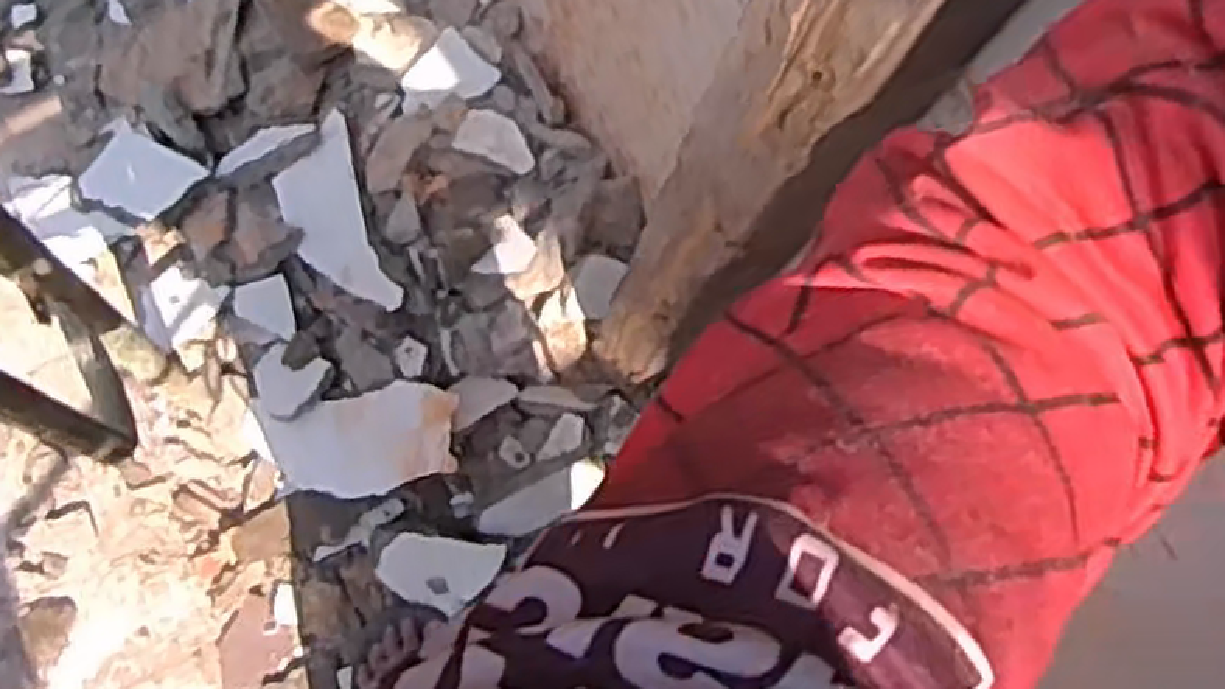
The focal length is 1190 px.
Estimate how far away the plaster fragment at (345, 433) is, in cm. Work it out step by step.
Edge pixels: (270, 456), (454, 408)
Real size: about 21.9 cm
Size in pixels = sqrt((454 - 270)^2 + (456 - 408)^2) = 190 px
Distance from the camera = focal length * real size / size in pixels = 1190 * 21.9 / 190 = 137.2 cm
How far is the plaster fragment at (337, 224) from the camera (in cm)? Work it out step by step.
Edge pixels: (325, 117), (391, 312)
Real size: about 24.0 cm
Size in pixels = sqrt((391 - 325)^2 + (312 - 117)^2) = 206 px
Distance from the camera = focal length * real size / size in pixels = 1190 * 24.0 / 206 = 138.6 cm
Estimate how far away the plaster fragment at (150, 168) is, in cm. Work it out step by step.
Edge pixels: (96, 153), (180, 202)
Real size: about 11.6 cm
Size in pixels = sqrt((180 - 96)^2 + (202 - 153)^2) = 97 px
Distance from the camera = focal length * real size / size in pixels = 1190 * 11.6 / 97 = 142.3 cm
